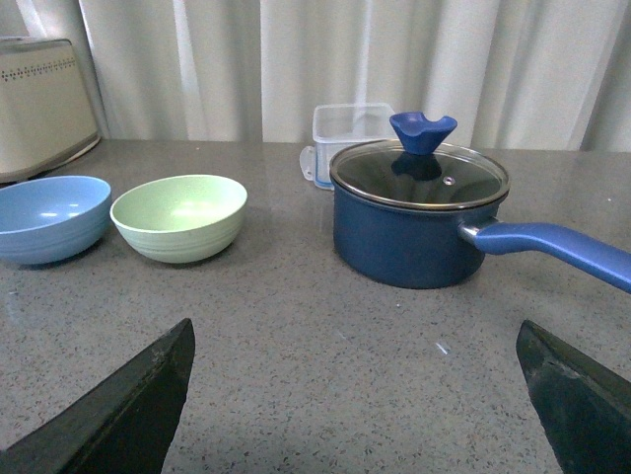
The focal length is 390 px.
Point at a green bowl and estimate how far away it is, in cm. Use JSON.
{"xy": [175, 219], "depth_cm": 44.6}
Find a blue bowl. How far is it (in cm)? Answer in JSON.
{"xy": [37, 216], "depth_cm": 44.0}
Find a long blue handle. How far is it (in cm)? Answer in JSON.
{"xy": [598, 259], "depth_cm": 23.9}
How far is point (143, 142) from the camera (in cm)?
75.0
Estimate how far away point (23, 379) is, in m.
0.277
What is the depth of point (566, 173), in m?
0.619
